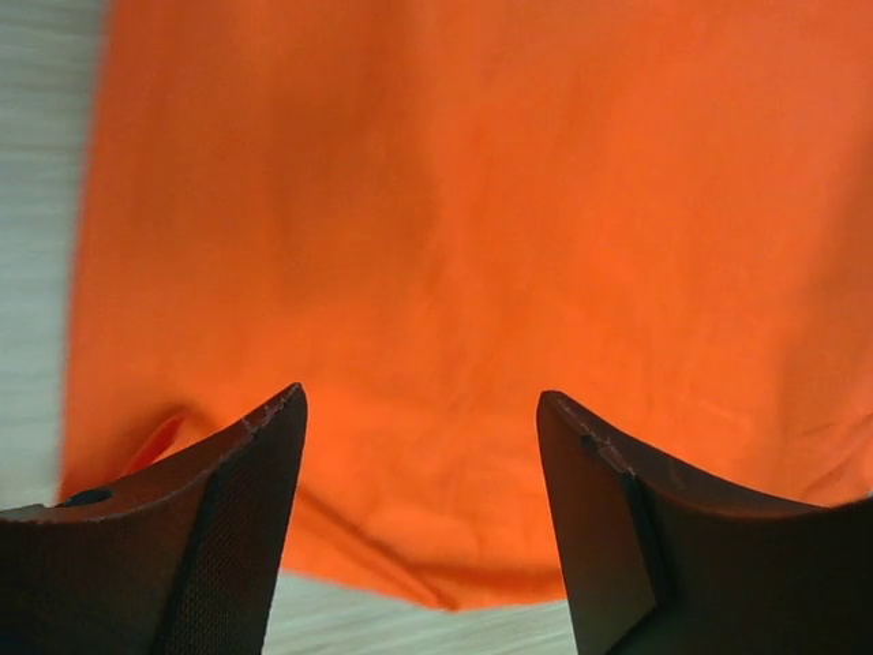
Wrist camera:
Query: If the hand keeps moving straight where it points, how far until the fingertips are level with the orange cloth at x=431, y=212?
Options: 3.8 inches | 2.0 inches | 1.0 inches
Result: 3.8 inches
